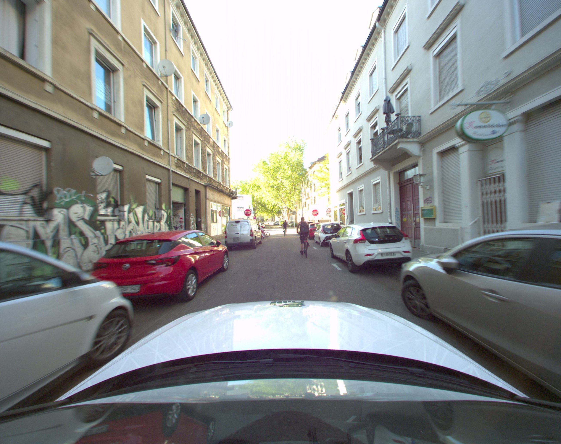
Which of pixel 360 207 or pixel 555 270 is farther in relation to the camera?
pixel 360 207

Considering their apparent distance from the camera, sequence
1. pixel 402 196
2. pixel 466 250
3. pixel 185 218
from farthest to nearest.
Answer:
pixel 185 218 > pixel 402 196 > pixel 466 250

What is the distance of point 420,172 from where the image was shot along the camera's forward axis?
865cm

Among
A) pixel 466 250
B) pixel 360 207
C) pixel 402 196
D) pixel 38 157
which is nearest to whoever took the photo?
pixel 466 250

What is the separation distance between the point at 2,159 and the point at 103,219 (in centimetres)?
294

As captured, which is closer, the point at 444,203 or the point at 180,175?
the point at 444,203

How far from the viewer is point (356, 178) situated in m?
16.0

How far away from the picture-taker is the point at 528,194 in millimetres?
5006

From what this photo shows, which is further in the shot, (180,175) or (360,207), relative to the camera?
(360,207)

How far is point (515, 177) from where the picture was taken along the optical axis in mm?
5143

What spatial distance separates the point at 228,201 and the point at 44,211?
1710 centimetres

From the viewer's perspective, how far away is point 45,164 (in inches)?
223

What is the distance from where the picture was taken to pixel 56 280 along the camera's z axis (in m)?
2.06

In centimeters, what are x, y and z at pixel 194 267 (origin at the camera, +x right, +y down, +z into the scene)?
(-204, 105, 477)

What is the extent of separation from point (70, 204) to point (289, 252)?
8.14 metres

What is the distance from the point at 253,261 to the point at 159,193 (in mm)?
6305

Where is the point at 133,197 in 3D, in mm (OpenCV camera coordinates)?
(-6243, -950, 8701)

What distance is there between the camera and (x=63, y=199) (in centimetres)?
591

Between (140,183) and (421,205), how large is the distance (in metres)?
12.0

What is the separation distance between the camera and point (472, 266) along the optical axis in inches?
96.2

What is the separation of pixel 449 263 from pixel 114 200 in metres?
10.1

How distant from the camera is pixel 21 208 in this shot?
5118 mm

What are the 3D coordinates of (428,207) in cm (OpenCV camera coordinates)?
(562, -51, 817)
